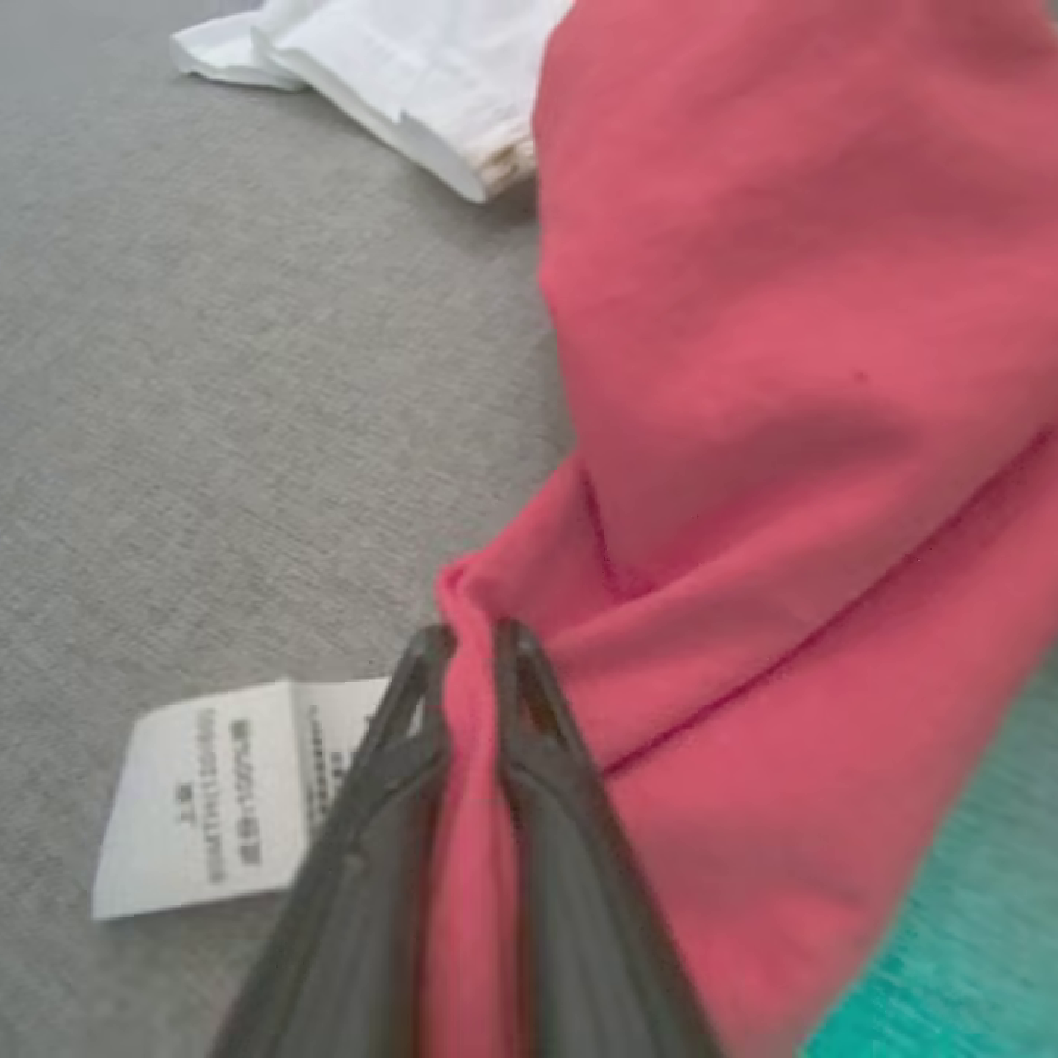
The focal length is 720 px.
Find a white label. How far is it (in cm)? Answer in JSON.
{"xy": [237, 758], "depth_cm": 9.6}
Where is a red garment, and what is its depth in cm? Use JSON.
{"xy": [963, 376], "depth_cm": 8.1}
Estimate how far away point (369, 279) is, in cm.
15.2
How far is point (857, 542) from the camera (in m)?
0.083
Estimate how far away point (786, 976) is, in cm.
7.4
